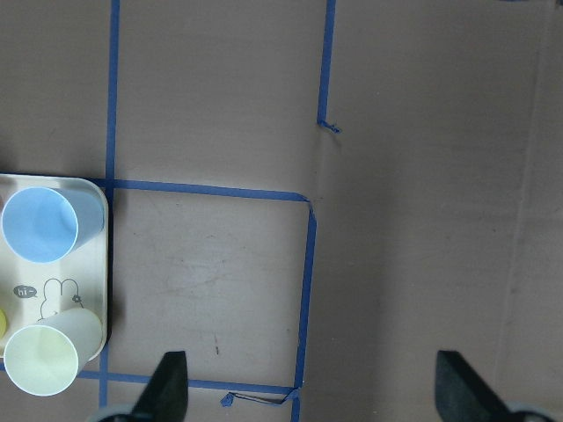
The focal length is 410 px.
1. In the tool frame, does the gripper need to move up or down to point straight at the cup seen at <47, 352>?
down
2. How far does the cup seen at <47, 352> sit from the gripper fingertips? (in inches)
17.2
